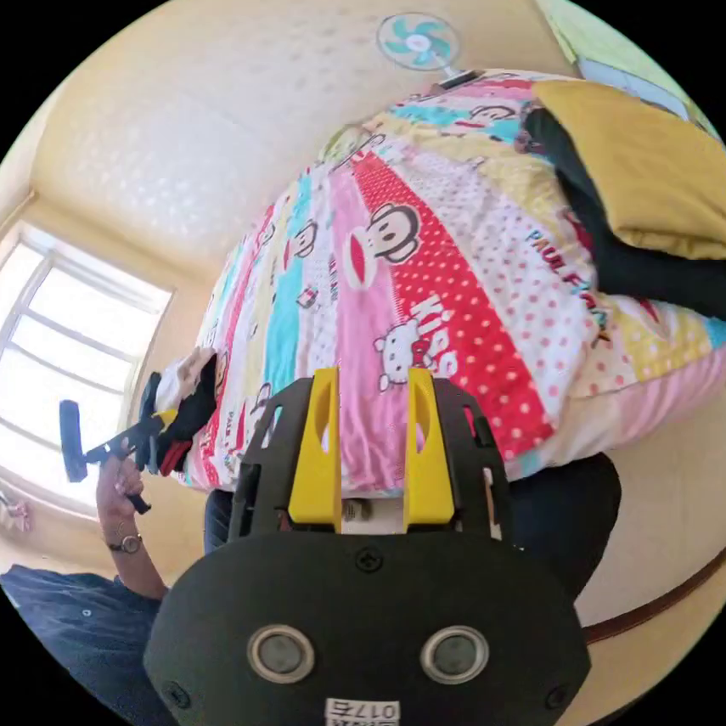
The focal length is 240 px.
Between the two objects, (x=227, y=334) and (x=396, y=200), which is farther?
(x=227, y=334)

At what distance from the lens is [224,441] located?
487 millimetres

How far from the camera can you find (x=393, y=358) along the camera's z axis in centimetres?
27.6

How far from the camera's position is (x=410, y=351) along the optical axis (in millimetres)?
265

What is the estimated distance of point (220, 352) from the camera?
77.3 cm

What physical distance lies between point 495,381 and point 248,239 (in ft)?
5.204

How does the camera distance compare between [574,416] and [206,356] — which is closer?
[574,416]

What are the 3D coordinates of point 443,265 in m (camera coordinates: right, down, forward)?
(0.103, -0.127, 0.283)

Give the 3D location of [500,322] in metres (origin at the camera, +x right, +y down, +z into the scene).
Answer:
(0.135, -0.041, 0.209)

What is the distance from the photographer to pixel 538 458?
0.167 metres

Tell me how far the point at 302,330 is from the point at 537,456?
418mm

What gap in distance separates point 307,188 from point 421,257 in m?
0.998

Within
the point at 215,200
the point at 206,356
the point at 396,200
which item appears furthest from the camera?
the point at 215,200

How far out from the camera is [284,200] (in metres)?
1.123

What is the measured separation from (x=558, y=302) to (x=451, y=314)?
113mm

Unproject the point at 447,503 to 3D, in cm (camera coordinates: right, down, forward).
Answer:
(2.5, 4.0, 5.9)

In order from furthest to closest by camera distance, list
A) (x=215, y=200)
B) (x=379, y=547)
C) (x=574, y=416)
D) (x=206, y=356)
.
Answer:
(x=215, y=200), (x=206, y=356), (x=574, y=416), (x=379, y=547)

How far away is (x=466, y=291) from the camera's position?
0.809 ft

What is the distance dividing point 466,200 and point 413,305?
0.206m

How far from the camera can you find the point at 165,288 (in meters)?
1.507

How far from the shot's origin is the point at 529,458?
170mm

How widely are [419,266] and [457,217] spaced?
103 mm

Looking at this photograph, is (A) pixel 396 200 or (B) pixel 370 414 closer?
(B) pixel 370 414
